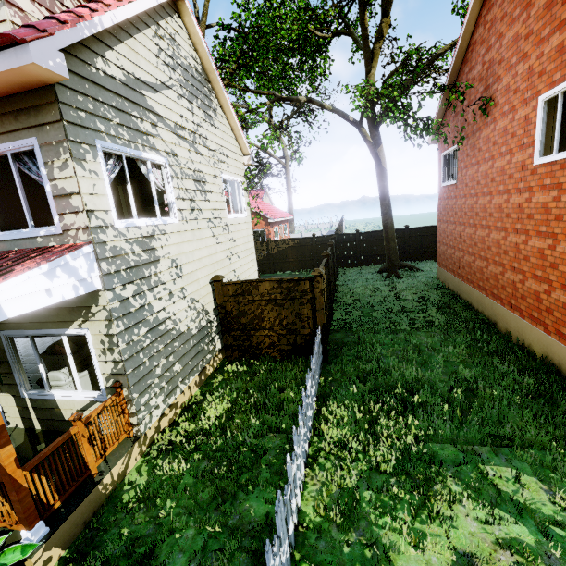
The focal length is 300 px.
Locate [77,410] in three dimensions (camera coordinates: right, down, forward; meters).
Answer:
(-3.87, 2.39, 5.54)

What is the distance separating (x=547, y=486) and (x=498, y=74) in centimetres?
967

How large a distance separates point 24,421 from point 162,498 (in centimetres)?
376

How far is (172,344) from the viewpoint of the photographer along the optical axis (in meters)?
6.42

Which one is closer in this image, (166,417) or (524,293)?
(166,417)

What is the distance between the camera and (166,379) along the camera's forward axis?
241 inches

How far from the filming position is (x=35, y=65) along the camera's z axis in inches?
143

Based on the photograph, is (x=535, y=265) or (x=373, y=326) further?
(x=373, y=326)

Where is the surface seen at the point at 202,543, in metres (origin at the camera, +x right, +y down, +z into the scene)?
(-1.05, 3.37, 3.80)

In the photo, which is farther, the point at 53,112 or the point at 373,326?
the point at 373,326

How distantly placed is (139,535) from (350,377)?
4.93 metres

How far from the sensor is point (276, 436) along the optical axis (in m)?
5.49

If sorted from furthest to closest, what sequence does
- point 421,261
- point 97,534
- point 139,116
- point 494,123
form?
point 421,261 → point 494,123 → point 139,116 → point 97,534

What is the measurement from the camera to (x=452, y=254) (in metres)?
12.4

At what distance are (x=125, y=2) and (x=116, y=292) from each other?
5054 millimetres

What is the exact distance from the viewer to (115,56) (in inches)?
207

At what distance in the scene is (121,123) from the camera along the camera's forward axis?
5.31 meters

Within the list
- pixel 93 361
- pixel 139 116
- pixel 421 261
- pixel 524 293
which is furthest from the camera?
pixel 421 261

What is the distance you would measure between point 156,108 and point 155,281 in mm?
3716

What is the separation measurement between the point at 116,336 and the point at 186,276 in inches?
97.6

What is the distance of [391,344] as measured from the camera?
8594 mm

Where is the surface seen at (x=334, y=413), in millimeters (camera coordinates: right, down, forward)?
(1015, 2603, 5865)

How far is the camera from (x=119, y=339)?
196 inches
